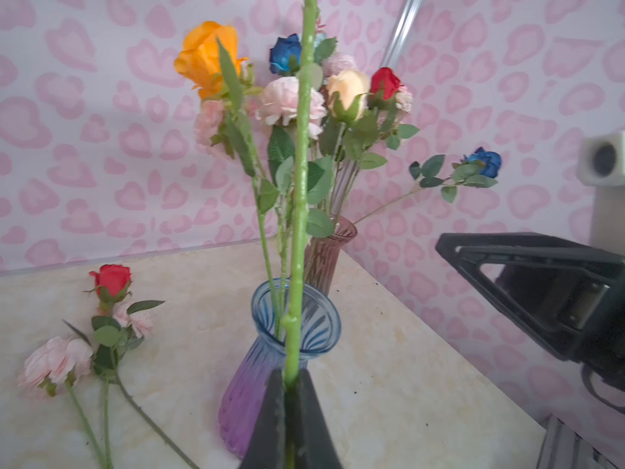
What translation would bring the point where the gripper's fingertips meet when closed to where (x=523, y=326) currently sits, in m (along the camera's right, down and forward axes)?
(0.143, 0.004, 0.088)

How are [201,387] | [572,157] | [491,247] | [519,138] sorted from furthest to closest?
[519,138]
[572,157]
[201,387]
[491,247]

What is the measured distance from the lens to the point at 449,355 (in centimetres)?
66.4

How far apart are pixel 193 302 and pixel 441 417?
515 millimetres

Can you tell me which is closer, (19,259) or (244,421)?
(244,421)

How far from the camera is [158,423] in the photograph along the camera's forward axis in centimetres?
33.6

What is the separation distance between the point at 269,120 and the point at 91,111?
1.219ft

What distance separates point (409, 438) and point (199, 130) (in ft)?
1.818

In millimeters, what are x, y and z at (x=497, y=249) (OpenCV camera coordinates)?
(120, 9, 185)

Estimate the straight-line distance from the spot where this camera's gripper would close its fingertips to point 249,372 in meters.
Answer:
0.246

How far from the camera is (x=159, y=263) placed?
567 mm

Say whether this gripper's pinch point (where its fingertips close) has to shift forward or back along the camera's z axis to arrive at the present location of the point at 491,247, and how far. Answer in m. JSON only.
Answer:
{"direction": "forward", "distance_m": 0.096}

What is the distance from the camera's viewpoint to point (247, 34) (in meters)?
0.526

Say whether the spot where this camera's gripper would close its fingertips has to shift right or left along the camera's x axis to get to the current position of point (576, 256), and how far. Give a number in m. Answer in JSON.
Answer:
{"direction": "right", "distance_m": 0.164}

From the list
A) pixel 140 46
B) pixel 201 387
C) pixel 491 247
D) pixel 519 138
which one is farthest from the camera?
pixel 519 138

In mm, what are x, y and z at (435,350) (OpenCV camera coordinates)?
(290, 259, 660)

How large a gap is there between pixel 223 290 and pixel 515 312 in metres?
0.515

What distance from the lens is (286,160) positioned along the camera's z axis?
278 millimetres

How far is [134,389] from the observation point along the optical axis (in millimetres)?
355

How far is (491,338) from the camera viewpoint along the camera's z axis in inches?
27.42

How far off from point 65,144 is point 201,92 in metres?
0.325

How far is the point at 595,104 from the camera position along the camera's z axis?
547 mm

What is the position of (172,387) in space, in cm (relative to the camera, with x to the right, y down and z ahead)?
(-21.2, 21.6, 37.6)

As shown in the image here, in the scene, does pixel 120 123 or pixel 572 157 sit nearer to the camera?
pixel 120 123

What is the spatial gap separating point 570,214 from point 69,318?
0.953m

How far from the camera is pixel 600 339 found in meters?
0.171
